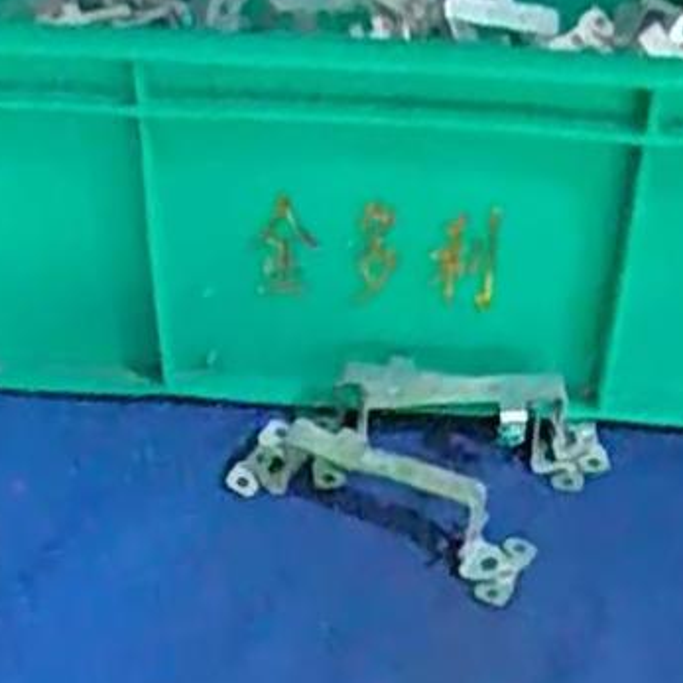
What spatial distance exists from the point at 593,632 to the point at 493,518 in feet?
0.167

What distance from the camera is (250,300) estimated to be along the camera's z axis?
522 millimetres

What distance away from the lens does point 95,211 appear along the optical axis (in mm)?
504

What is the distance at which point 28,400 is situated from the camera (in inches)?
21.16

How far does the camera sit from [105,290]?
1.737 ft

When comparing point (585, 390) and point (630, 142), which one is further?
point (585, 390)

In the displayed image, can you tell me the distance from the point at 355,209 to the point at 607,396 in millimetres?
119

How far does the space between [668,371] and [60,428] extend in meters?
0.222

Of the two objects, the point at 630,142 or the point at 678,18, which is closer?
the point at 630,142

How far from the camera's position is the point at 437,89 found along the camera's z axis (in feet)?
1.494

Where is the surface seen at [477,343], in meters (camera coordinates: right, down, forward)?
(0.049, 0.001, 0.534)

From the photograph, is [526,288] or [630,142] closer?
[630,142]

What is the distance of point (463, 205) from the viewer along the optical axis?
1.611 feet

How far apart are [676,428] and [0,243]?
249 mm

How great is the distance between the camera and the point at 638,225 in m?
0.491

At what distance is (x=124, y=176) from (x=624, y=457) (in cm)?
19.9

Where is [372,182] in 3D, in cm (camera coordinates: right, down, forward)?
(1.0, -5.1, 48.5)

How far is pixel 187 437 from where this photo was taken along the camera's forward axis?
52.7cm

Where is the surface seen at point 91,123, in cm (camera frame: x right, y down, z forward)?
(-7.8, -6.8, 47.3)

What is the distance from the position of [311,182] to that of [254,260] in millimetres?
40

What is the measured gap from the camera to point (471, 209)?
1.617ft
